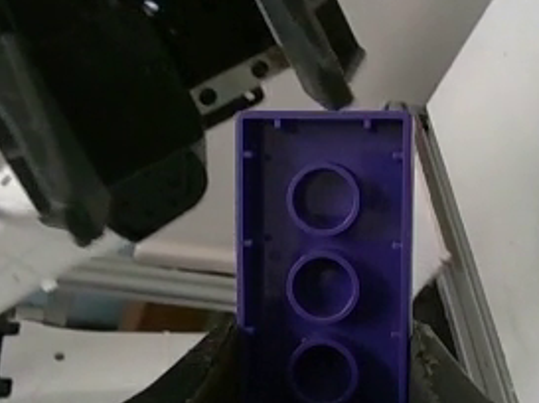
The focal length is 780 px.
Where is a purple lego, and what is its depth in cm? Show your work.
Pixel: (322, 176)
Opposite edges: (237, 286), (409, 286)
Span in the image = 409 − 237 = 172 px
Actual span ≈ 3.1 cm
Distance = focal length × actual span ÷ span in the image = 780 × 3.1 ÷ 172 = 14.1 cm
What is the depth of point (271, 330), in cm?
14.3
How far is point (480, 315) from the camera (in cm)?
62.4
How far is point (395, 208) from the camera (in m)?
0.14
